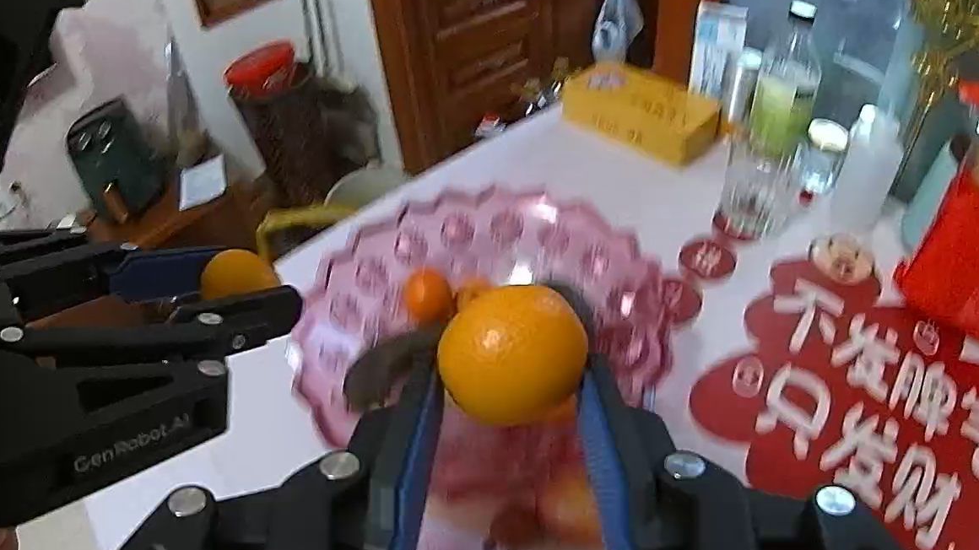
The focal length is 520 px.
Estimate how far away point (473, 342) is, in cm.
10.9
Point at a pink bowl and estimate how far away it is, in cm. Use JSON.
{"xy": [500, 235], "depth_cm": 45.4}
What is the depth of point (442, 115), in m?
1.442
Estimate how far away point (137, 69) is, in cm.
118.9
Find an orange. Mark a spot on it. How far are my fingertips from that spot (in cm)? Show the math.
Where the fingertips would meet: pixel (513, 374), depth ≈ 12.9 cm
Orange: pixel (514, 353), depth ≈ 10.5 cm
Forward = object depth - fingertip depth = 10.5 - 12.9 = -2.4 cm
Right of the fingertips ≈ 0.0 cm
Down from the fingertips ≈ -1.1 cm
Total distance = √(forward² + right² + down²) = √((-2.4)² + 0.0² + (-1.1)²) = 2.6 cm
